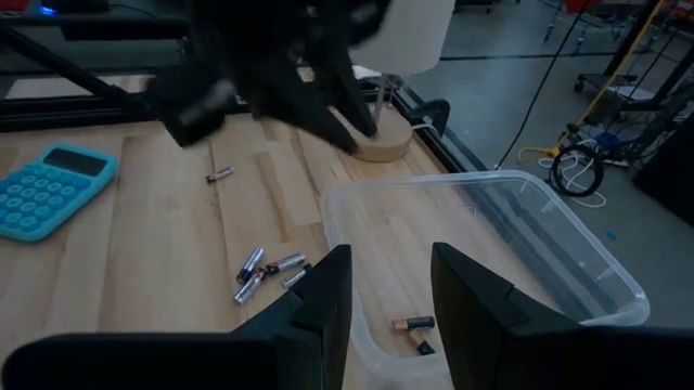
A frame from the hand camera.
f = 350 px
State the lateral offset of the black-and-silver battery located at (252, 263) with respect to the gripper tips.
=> Left by 0.132 metres
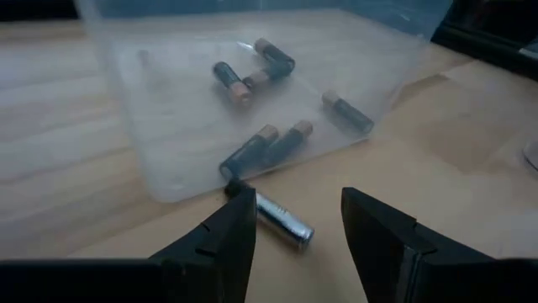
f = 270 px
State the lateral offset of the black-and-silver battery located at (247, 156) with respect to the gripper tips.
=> Left by 0.022 metres
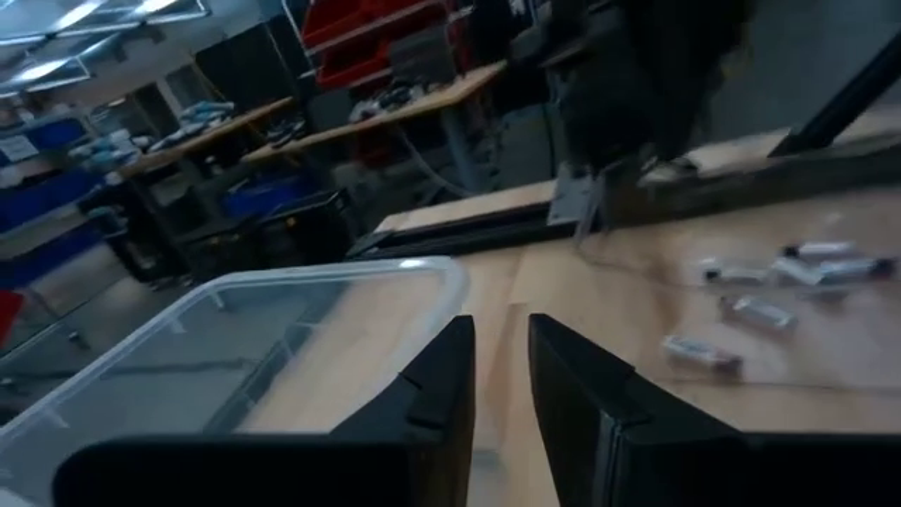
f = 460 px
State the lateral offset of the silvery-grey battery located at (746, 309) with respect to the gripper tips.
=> Right by 0.214 metres
